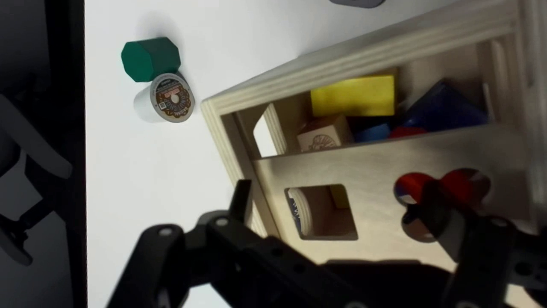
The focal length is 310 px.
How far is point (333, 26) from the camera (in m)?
0.25
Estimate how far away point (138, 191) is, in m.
0.45
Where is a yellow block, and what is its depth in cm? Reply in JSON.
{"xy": [357, 96], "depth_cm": 24.4}
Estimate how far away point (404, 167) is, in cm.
14.5
